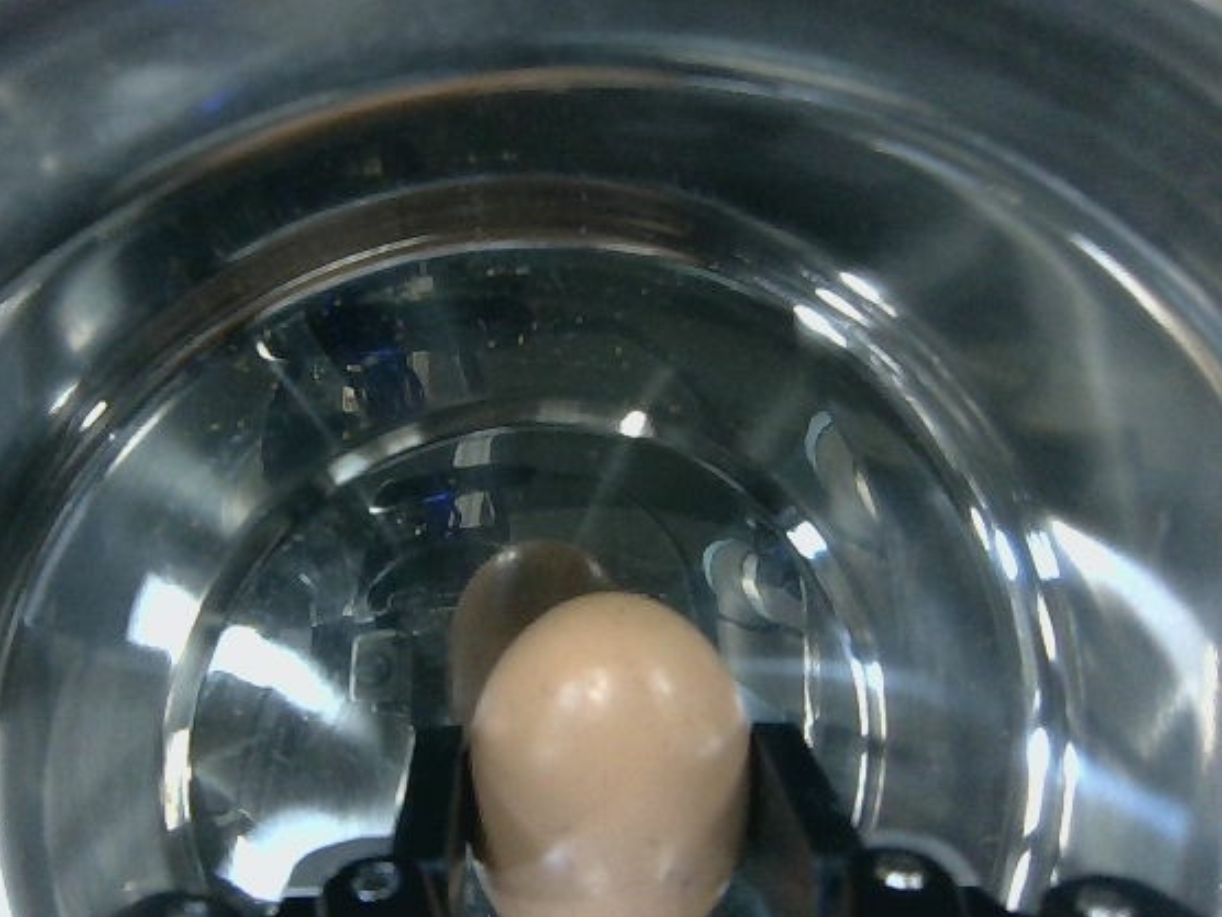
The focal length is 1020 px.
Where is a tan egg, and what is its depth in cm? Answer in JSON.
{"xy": [609, 731], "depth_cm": 13.6}
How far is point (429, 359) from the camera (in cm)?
17.7
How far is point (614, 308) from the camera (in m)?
0.176
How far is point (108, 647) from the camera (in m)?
0.165
